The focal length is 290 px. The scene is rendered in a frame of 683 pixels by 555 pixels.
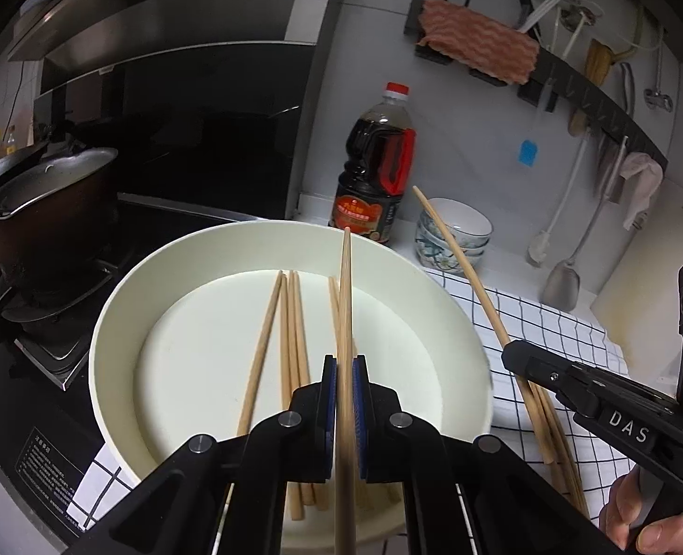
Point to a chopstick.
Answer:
(345,306)

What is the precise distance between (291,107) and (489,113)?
1.031ft

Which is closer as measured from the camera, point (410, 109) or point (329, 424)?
point (329, 424)

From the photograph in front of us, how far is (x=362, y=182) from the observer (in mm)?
381

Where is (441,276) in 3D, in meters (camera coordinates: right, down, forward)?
(0.149, -0.002, 0.410)

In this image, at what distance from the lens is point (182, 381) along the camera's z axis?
0.18 m

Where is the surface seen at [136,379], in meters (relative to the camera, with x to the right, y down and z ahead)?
(-0.158, 0.076, 0.168)

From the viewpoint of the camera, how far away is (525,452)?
0.20 m

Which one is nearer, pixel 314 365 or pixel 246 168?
pixel 314 365

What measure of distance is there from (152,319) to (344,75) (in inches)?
17.26

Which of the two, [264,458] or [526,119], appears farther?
[526,119]

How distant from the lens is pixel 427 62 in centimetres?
34.7

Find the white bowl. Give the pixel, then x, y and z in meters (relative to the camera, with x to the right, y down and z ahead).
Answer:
(111,316), at (-0.163, 0.025, 0.153)

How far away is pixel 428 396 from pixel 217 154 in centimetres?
44.5

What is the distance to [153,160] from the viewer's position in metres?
0.42

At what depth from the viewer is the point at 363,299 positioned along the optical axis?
307 millimetres

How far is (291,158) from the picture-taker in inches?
15.47

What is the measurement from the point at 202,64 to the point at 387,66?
29.0 cm

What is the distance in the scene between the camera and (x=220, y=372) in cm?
20.0
